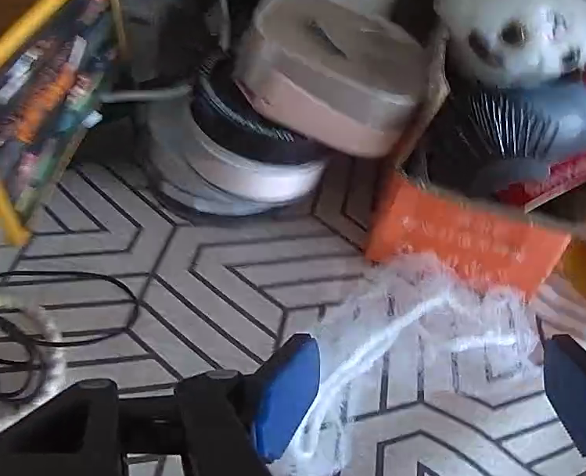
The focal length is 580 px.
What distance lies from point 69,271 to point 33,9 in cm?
10.1

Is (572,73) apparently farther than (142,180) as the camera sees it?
No

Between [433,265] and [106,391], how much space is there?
176 millimetres

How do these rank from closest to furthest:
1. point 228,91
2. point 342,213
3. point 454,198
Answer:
point 454,198 → point 228,91 → point 342,213

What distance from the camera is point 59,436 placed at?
0.088m

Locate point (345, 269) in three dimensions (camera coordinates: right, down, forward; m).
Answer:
(0.023, 0.014, 0.255)

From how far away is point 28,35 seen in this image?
16.6 cm

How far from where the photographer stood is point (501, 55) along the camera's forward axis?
22.3 cm

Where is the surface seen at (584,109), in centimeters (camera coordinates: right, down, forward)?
(12.1, -5.5, 22.1)

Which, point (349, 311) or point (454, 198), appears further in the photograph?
point (349, 311)

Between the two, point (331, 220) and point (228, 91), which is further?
point (331, 220)

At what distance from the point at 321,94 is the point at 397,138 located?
34 mm

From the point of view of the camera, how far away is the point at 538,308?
0.255 meters

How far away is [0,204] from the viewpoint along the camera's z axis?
15.8 cm

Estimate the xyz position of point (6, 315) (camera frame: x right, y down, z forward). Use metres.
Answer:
(-0.110, 0.029, 0.201)

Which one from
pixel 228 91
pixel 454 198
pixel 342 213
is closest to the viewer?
pixel 454 198

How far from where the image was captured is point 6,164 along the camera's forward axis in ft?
0.525

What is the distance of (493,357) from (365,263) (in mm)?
70

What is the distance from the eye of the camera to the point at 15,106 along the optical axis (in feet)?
0.534

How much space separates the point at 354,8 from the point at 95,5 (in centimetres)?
12.0

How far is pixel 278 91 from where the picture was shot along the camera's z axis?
209 millimetres

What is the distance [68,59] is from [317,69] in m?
0.092

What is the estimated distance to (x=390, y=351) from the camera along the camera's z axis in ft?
0.738
